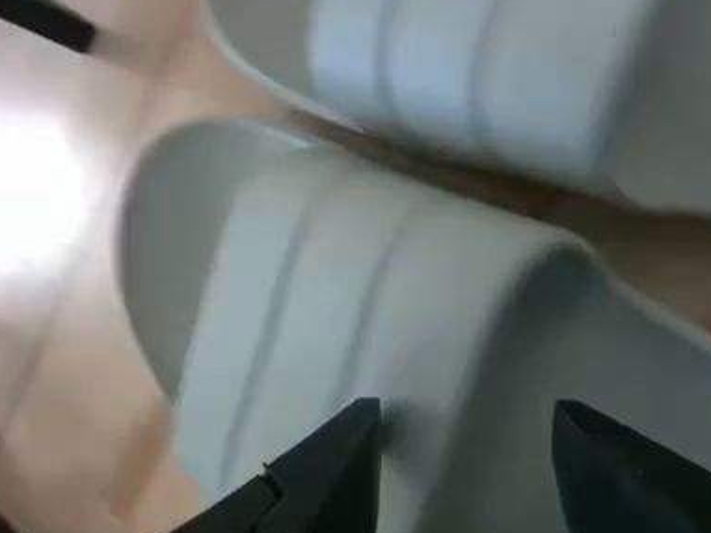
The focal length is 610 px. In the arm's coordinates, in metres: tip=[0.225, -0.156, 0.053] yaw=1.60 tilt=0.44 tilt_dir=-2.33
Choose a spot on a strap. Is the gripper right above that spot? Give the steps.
Strap: pixel (369, 297)
Where the gripper would land: (469, 424)
Gap right in the picture: about -0.021 m
Gap up in the picture: about 0.023 m
Picture right, in the arm's axes = (cos(yaw), sin(yaw)) = (cos(1.60), sin(1.60)) = (-0.029, 1.000)
Picture up, in the arm's axes = (-sin(yaw), cos(yaw)) = (-1.000, -0.029)
Move = gap right * picture right + gap up * picture up = -0.021 * (-0.029, 1.000) + 0.023 * (-1.000, -0.029) = (-0.022, -0.022) m
Goal = tip + move = (0.225, -0.156) + (-0.022, -0.022) = (0.203, -0.178) m
Distance to move = sqrt((-0.022)^2 + (-0.022)^2) = 0.031 m
Lined up (within 0.02 m)? 0.031 >= 0.02, so no
